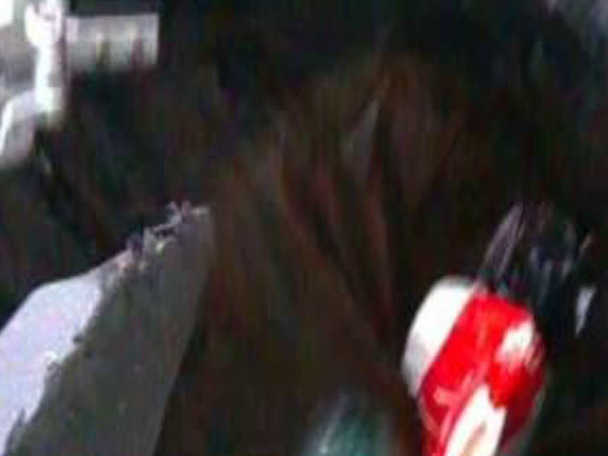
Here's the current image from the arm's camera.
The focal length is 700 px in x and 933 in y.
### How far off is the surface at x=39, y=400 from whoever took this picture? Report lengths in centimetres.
8.3

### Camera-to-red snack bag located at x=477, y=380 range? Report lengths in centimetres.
29.3

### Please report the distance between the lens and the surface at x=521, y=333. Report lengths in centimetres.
28.9

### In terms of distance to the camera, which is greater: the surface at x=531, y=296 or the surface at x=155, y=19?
surface at x=531, y=296

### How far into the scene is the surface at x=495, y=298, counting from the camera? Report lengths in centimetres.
29.7

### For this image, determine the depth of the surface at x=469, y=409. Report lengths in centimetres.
29.5

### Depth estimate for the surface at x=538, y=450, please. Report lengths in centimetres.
29.4

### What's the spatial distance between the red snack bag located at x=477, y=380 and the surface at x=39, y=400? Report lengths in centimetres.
23.6

